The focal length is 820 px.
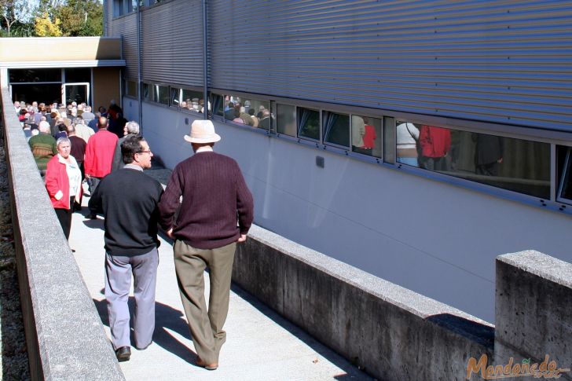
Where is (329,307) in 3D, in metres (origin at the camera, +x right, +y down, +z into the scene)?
(0.33, 0.89, 6.27)

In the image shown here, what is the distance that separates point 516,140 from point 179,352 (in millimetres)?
3848

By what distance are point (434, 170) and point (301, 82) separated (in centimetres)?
437

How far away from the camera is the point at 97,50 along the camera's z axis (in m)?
31.8

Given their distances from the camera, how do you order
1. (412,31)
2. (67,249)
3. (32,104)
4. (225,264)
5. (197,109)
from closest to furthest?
(67,249) < (225,264) < (412,31) < (197,109) < (32,104)

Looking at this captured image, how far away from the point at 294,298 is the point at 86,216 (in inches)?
306

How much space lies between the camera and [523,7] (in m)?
7.66

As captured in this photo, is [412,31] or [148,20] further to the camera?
[148,20]

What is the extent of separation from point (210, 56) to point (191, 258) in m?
13.2

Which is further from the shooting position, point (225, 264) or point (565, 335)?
point (225, 264)

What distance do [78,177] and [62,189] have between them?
17.0 inches

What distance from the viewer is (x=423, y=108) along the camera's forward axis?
370 inches

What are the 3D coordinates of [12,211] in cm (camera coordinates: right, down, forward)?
(-335, 26, 1003)

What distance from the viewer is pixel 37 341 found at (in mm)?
3635

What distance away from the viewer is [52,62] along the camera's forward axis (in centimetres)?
3153

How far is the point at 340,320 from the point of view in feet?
20.0

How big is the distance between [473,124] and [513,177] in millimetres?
771

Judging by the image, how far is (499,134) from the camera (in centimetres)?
809

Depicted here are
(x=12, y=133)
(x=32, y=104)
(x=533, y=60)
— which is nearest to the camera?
(x=533, y=60)

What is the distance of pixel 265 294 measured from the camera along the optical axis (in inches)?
294

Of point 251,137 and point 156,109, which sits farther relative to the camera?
point 156,109

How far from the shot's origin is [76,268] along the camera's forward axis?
14.8 ft

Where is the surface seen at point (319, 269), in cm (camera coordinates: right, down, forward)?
(26, 61, 639)
